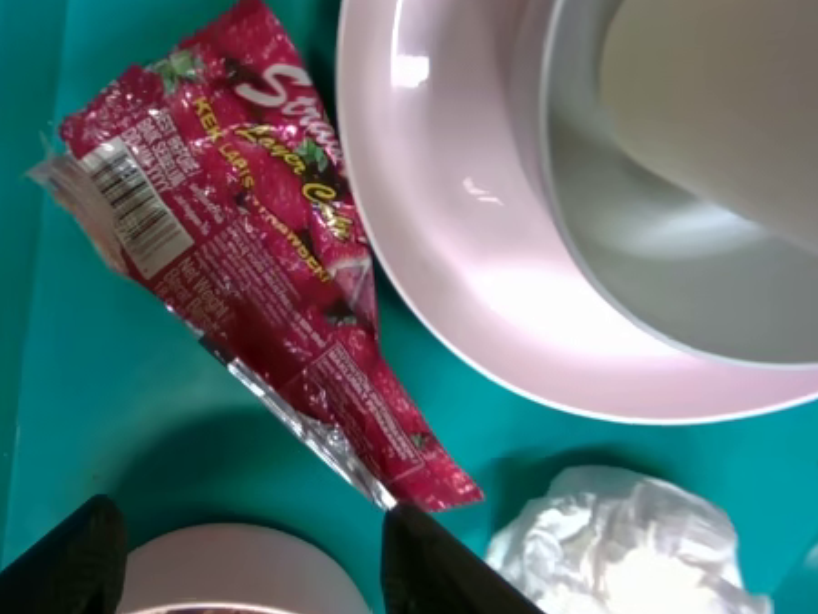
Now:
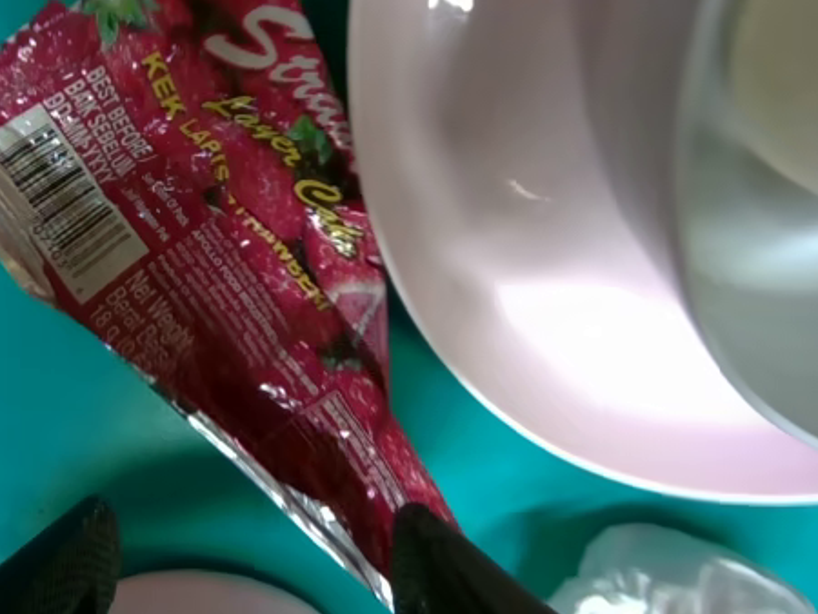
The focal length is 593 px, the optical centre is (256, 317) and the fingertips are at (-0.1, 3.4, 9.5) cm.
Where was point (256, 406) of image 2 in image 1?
[278, 358]
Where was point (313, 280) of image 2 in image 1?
[317, 260]
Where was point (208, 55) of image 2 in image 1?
[238, 98]
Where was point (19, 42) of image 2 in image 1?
[108, 93]
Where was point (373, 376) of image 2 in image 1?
[366, 329]
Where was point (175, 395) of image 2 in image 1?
[217, 346]
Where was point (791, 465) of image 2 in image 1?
[714, 388]
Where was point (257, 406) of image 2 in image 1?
[278, 358]
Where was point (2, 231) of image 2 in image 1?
[92, 224]
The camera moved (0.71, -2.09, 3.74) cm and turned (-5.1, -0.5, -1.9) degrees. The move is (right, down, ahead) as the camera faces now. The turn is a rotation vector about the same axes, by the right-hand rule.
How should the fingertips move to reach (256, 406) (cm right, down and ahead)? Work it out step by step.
In image 1: (278, 358)
Lens distortion: small
Without the rotation = (278, 358) rotated by (5.1, 0.5, 1.9) degrees = (283, 306)
Parallax in y = 306 - 406 = -100 px
Pixels from centre = 306 - 317 = -11 px
Depth = (focal length * move down - pixels from centre * move ahead) / parallax = (593 * (-2.09) - (-11) * 3.74) / (-100) = (-1239.37 - (-41.14)) / (-100) = -1198.23 / (-100) = 12.0 cm
Right of the camera = (x - centre x) * depth / focal length = (256 - 256) * 12.0 / 593 = 0.0 cm
Down from the camera = (y - centre y) * depth / focal length = (406 - 317) * 12.0 / 593 = 1.8 cm
From the fingertips = (right, down, depth) - fingertips = (0.0, 1.8, 12.0) - (-0.1, 3.4, 9.5) = (0.1, -1.6, 2.5) cm
Between the fingers? no
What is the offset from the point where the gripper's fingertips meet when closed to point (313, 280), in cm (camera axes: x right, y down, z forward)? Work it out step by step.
In image 1: (317, 260)
Lens distortion: small
Without the rotation = (317, 260) rotated by (5.1, 0.5, 1.9) degrees = (326, 208)
Parallax in y = 208 - 280 = -72 px
Pixels from centre = 208 - 317 = -109 px
Depth = (focal length * move down - pixels from centre * move ahead) / parallax = (593 * (-2.09) - (-109) * 3.74) / (-72) = (-1239.37 - (-407.66)) / (-72) = -831.71 / (-72) = 11.6 cm
Right of the camera = (x - centre x) * depth / focal length = (313 - 256) * 11.6 / 593 = 1.1 cm
Down from the camera = (y - centre y) * depth / focal length = (280 - 317) * 11.6 / 593 = -0.7 cm
From the fingertips = (right, down, depth) - fingertips = (1.1, -0.7, 11.6) - (-0.1, 3.4, 9.5) = (1.2, -4.1, 2.1) cm
Between the fingers? no
